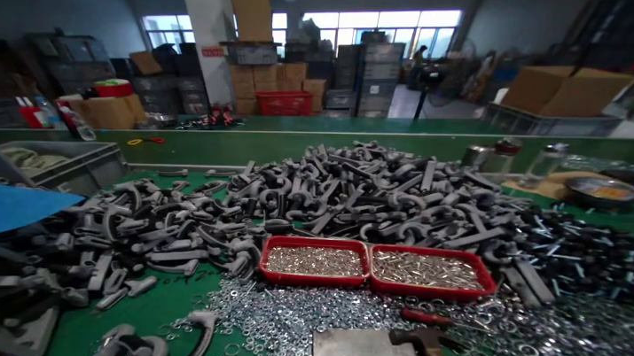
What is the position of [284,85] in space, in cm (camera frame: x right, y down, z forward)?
(-45.5, -156.1, 412.6)

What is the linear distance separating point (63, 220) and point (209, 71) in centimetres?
465.0

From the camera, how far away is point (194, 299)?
432 mm

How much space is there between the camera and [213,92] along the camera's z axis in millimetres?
4710

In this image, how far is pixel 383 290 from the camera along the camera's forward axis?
0.456 metres

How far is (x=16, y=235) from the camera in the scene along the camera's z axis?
1.334 feet

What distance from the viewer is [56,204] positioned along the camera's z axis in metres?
0.441

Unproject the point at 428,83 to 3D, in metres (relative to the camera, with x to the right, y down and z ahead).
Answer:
(0.888, -0.974, 2.632)

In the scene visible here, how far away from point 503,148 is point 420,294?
2.352ft

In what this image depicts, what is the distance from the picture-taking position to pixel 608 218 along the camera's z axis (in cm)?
79.6

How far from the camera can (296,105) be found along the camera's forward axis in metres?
3.929

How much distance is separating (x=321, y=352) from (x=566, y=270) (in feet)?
1.708

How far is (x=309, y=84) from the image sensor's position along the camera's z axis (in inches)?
173.99

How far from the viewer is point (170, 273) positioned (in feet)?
1.624

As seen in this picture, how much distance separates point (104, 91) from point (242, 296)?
69.54 inches

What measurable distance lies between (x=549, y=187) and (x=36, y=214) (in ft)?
4.379

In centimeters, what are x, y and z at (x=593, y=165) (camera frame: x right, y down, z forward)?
(101.9, -4.4, 113.9)
